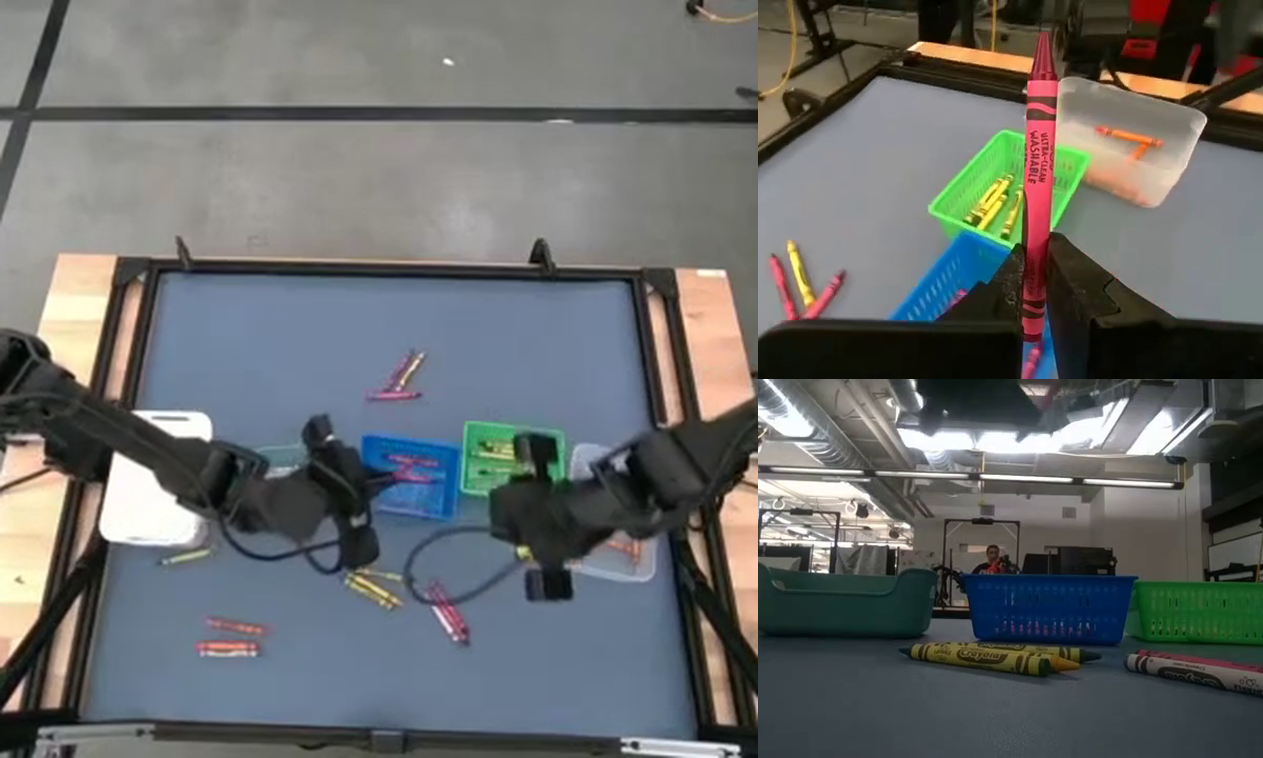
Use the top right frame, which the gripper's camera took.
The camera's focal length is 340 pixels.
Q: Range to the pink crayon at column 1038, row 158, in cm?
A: around 9 centimeters
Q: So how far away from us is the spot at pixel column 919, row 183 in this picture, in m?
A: around 0.42 meters
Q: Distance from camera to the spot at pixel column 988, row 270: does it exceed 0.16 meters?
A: yes
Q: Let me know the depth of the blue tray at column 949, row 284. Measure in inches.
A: around 11 inches
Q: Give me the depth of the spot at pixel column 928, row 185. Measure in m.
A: around 0.42 meters
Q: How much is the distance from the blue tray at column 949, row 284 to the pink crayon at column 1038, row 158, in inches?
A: around 9 inches
